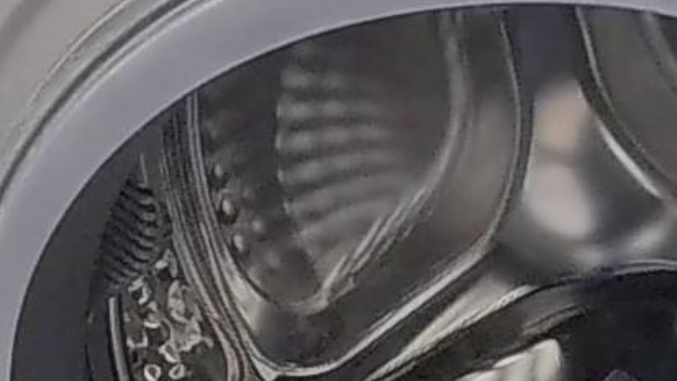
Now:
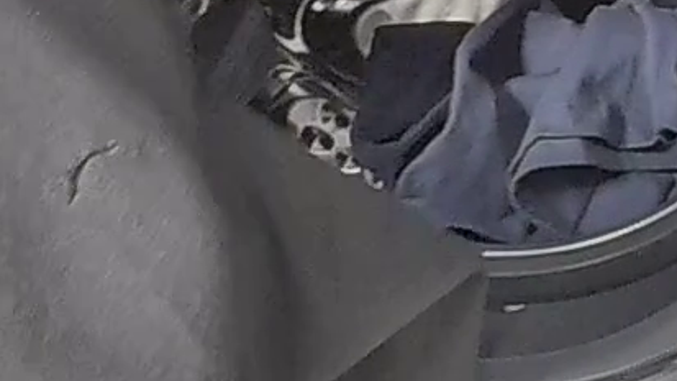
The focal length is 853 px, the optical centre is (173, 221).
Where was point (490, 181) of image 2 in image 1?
out of view
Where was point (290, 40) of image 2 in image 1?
out of view
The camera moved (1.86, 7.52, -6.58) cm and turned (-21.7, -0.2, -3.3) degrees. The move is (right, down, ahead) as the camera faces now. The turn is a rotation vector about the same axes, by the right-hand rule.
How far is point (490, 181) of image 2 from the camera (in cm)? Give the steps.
Same point in image 1: out of view, so can't triangulate
Depth by eye: about 44.5 cm
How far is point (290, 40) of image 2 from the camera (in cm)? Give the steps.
Same point in image 1: out of view, so can't triangulate
Depth by eye: about 64.6 cm
